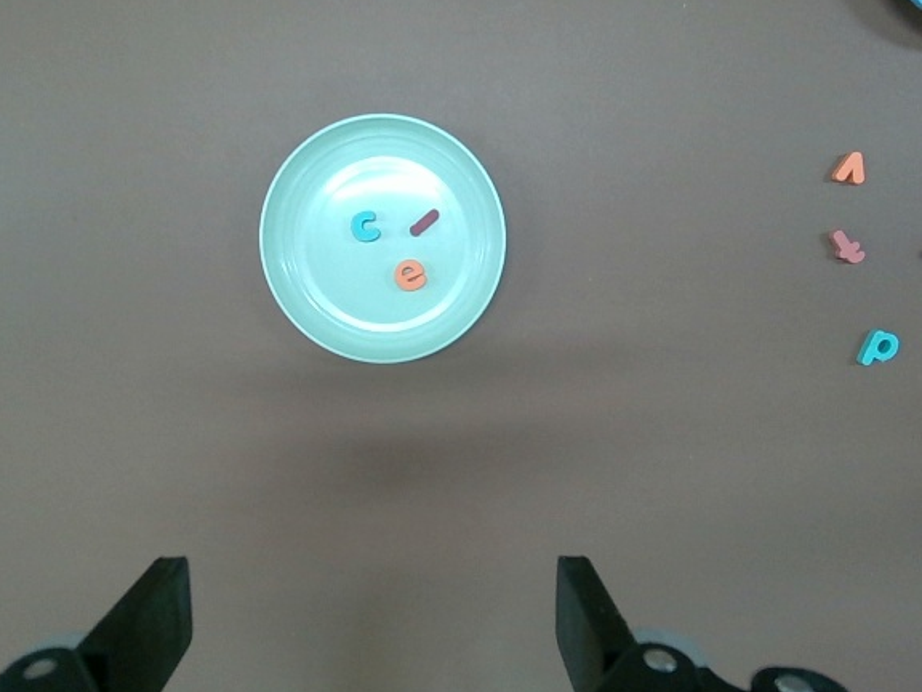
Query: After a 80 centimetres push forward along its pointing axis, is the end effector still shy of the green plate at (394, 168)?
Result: no
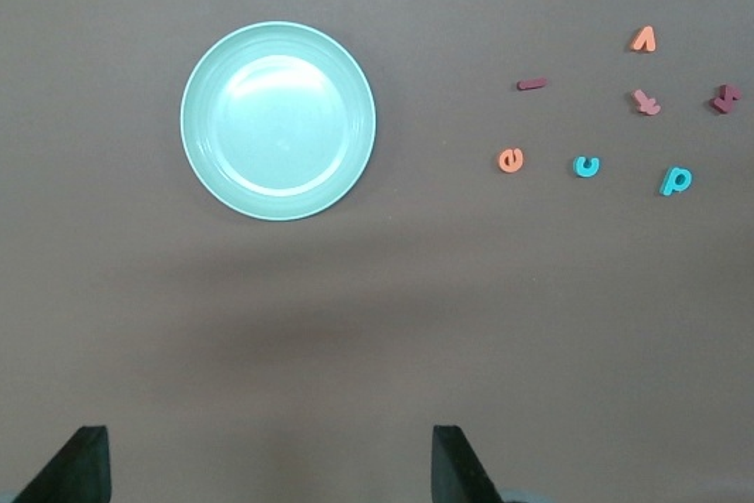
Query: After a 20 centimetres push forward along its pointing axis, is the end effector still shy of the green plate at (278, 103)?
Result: yes
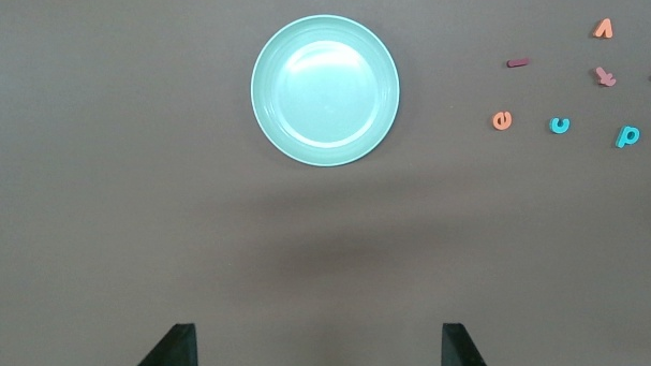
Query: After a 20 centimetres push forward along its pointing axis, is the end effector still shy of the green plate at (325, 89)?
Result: yes
